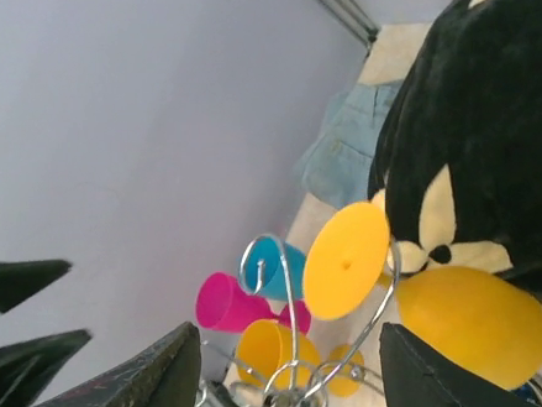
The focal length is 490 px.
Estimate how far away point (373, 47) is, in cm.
84.8
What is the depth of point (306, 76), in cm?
85.5
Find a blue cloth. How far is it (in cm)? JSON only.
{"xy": [333, 167], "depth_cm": 76.6}
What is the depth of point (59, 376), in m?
0.763
